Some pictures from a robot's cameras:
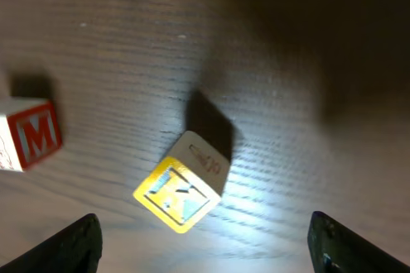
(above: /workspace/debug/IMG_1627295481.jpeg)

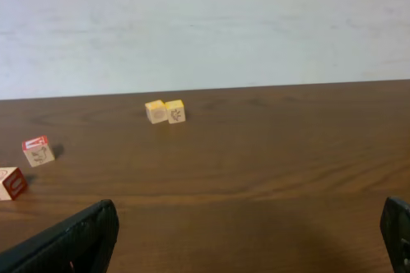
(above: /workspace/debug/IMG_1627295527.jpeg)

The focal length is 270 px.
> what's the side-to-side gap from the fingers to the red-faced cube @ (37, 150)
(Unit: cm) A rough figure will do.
Left by 29 centimeters.
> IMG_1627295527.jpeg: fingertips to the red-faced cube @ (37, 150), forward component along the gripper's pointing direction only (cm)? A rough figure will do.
25 centimeters.
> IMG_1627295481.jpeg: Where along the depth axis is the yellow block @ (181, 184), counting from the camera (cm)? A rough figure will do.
11 centimeters.
